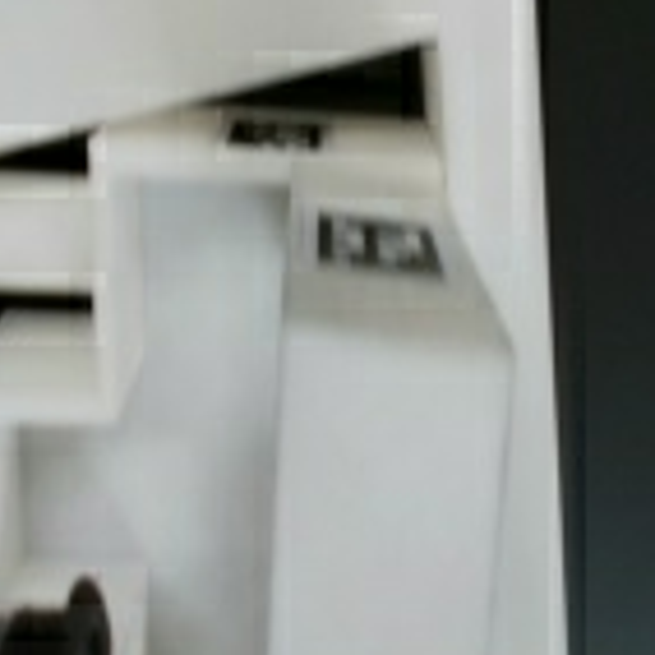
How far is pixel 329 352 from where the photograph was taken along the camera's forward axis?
8.6 centimetres

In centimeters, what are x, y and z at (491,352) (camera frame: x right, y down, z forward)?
(2.0, 0.2, 8.8)

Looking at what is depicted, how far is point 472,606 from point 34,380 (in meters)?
0.10

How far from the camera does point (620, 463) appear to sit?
18.7 cm

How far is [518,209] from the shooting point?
146 mm

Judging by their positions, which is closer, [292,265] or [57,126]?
[292,265]

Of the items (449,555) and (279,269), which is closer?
(449,555)

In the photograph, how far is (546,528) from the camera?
16.0 cm

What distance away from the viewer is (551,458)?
0.514 ft

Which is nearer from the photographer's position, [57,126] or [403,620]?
[403,620]

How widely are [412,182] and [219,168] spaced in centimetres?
3.8

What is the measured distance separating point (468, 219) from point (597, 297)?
0.05 metres

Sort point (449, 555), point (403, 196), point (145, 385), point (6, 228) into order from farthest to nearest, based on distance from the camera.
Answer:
point (145, 385), point (6, 228), point (403, 196), point (449, 555)

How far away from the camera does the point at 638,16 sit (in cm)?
16.6

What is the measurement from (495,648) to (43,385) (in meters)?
0.10

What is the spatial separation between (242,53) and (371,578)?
2.81 inches

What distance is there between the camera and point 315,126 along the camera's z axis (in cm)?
15.8

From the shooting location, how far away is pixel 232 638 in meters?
0.19

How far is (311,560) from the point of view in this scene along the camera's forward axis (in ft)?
0.30

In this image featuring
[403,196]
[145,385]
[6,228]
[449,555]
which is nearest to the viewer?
[449,555]

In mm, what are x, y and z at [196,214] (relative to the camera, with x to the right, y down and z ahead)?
(-31, -15, 173)

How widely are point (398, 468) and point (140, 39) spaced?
0.258 ft

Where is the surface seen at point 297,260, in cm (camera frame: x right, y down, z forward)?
(-0.4, -0.5, 10.4)
